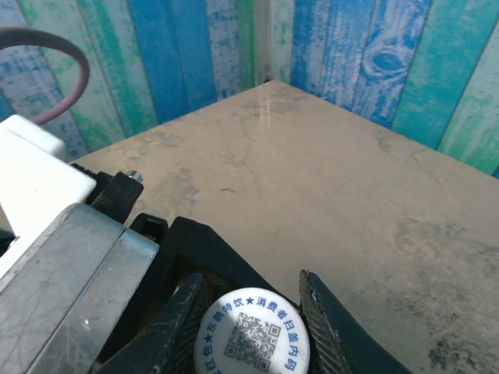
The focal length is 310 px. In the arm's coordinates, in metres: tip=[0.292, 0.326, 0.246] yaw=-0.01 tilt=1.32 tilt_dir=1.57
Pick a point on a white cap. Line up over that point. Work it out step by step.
White cap: at (251, 344)
Going straight down, the gripper lands: below the image
Error right in the image ≈ -0.001 m
Error up in the image ≈ -0.020 m (as if seen from straight overhead; perspective puts the point's pixel above the landing spot)
Image right, in the arm's axes = (cos(yaw), sin(yaw)) = (cos(-0.01), sin(-0.01)) = (1.000, -0.010)
Image up, in the arm's axes = (-sin(yaw), cos(yaw)) = (0.010, 1.000)
Move = error right * image right + error up * image up = -0.001 * (1.000, -0.010) + (-0.020) * (0.010, 1.000) = (-0.001, -0.020) m
New position = tip + move = (0.292, 0.326) + (-0.001, -0.020) = (0.291, 0.306) m
Length of the move = sqrt((-0.001)^2 + (-0.020)^2) = 0.02002 m
Already lined up (within 0.02 m)? 0.02002 >= 0.02, so no
